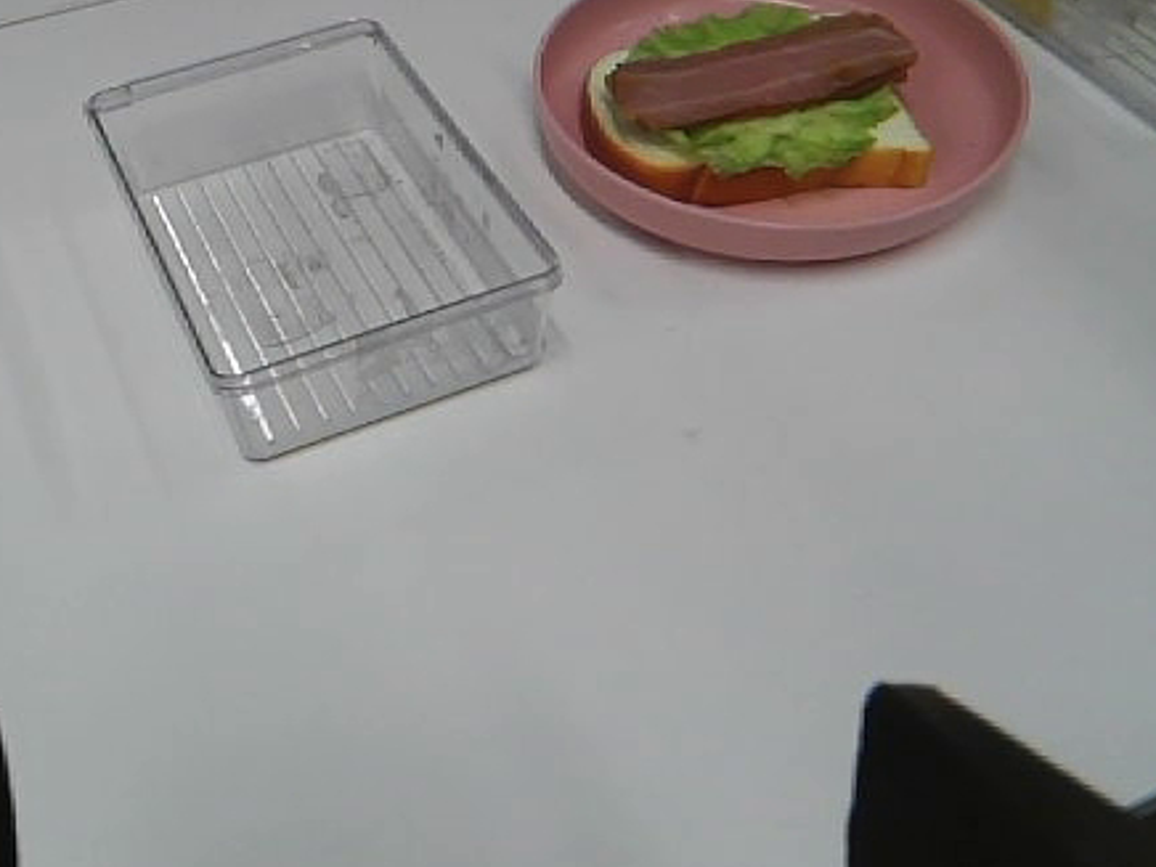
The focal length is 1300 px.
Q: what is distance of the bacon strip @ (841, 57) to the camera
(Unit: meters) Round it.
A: 0.56 m
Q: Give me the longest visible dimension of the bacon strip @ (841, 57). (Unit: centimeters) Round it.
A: 13 cm
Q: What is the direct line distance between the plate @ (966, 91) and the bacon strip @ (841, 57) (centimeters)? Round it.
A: 6 cm
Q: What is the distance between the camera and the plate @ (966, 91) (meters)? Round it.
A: 0.58 m
